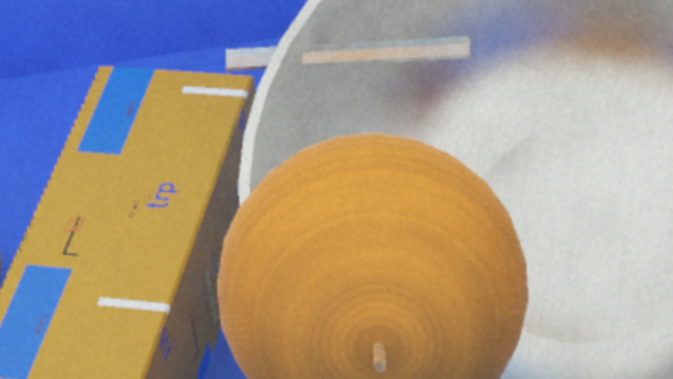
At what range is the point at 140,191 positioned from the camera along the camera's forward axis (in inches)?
22.96

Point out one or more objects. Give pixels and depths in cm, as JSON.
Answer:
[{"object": "box", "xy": [94, 325], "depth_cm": 54.6}]

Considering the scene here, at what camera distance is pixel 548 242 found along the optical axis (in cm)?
59.2

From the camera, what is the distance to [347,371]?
479mm

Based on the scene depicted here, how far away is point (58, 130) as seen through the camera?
674mm

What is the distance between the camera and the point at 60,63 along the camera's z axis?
694 mm

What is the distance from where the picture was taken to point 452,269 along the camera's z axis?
1.564 feet

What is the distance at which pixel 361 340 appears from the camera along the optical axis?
0.475 metres

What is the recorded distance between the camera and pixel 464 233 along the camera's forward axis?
1.577 ft
